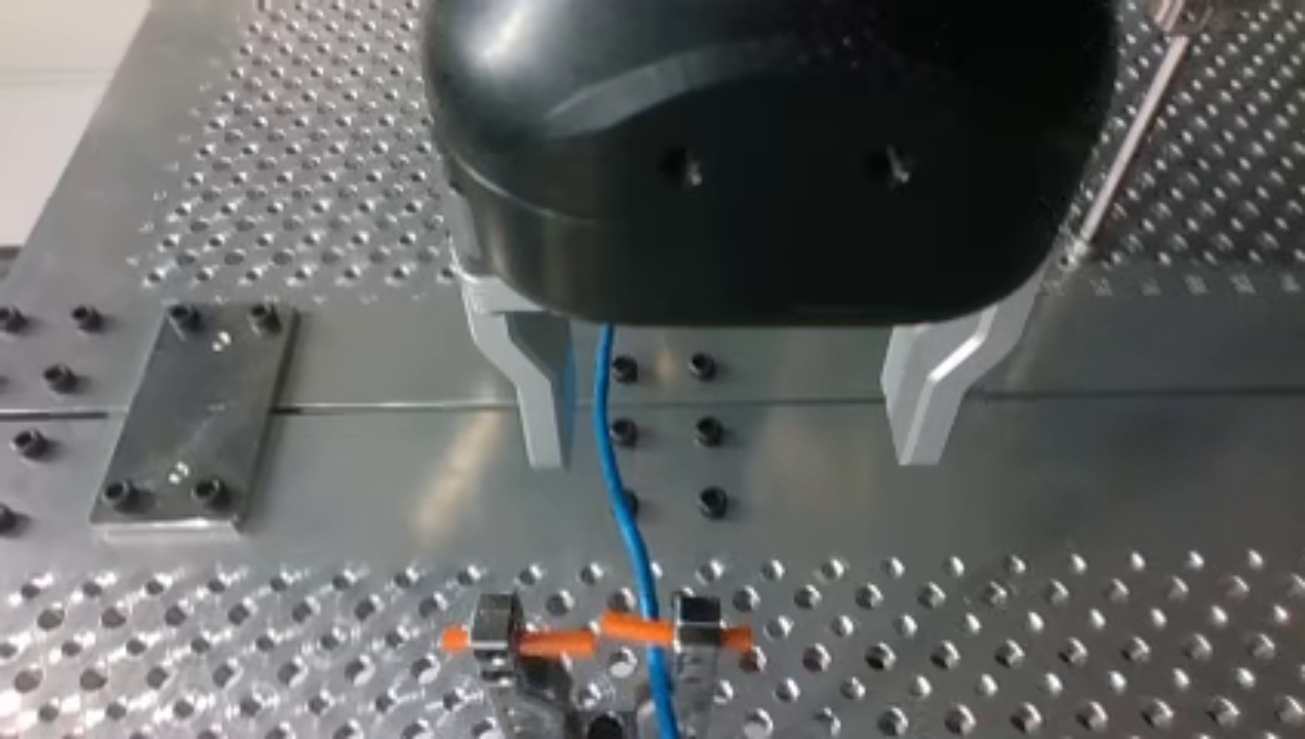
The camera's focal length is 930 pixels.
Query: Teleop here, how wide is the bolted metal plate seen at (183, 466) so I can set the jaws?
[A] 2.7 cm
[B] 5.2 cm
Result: B
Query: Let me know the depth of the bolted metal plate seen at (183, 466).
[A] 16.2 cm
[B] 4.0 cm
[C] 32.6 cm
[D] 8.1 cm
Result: C
